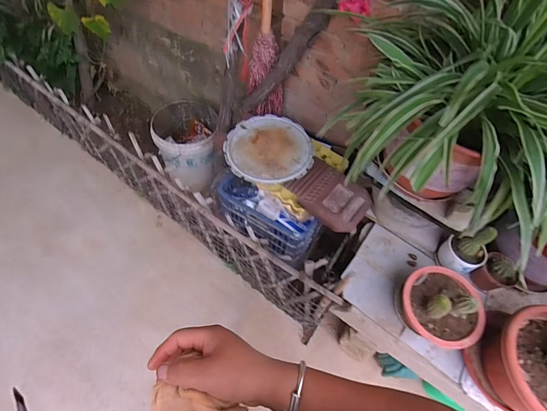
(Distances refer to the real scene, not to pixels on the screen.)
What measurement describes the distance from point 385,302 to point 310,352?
45.8 cm

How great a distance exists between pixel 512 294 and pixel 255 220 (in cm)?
81.9

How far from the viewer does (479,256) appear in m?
0.888

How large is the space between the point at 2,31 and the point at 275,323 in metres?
1.907

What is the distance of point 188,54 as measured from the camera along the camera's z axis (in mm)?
1495

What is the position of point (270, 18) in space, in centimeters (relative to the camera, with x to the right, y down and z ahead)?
(-1.1, -59.3, 96.8)

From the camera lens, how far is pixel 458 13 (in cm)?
59.1

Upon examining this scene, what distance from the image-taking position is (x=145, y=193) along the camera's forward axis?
147.7 cm

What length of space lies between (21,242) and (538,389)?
182.6 centimetres

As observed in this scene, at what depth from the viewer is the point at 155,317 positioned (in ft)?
4.013

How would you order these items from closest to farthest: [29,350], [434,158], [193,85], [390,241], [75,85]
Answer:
[434,158]
[390,241]
[29,350]
[193,85]
[75,85]

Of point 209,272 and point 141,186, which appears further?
point 141,186

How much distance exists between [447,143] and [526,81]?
7.98 inches

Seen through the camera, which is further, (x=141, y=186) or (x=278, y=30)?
(x=141, y=186)

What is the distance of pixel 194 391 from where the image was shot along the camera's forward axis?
286 millimetres

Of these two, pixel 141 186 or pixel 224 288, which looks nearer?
pixel 224 288

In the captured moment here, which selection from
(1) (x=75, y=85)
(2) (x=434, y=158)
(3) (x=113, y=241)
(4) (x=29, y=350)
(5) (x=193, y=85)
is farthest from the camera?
(1) (x=75, y=85)

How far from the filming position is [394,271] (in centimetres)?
94.8

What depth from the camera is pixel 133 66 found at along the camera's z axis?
71.05 inches

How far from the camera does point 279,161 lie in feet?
3.398

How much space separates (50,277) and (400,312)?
134.7 cm

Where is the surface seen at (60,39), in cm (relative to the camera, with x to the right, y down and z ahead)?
(-113.9, -88.7, 163.0)

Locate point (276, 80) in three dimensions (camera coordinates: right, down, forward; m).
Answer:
(0.009, -0.430, 1.047)
